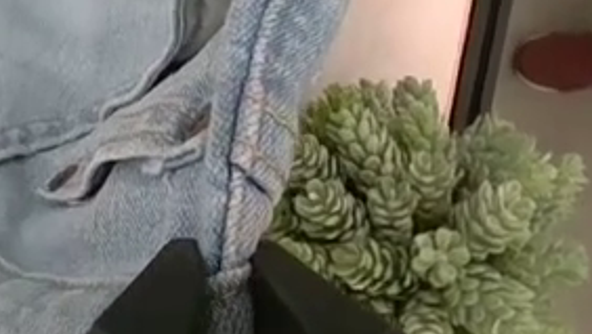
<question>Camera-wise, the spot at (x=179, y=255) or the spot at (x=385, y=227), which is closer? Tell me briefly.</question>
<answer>The spot at (x=179, y=255) is closer.</answer>
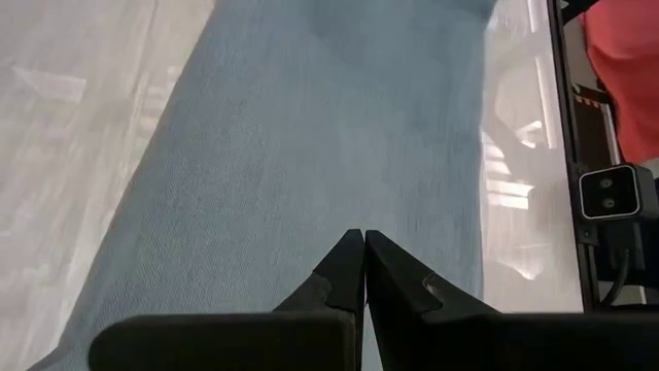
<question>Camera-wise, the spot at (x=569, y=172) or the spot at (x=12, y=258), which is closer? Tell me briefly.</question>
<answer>The spot at (x=12, y=258) is closer.</answer>
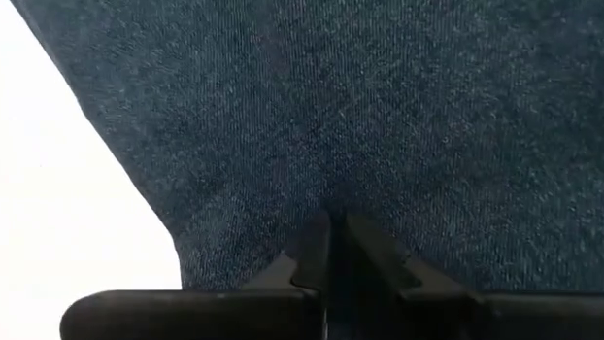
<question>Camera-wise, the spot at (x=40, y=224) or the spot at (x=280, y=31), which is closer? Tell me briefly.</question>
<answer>The spot at (x=280, y=31) is closer.</answer>
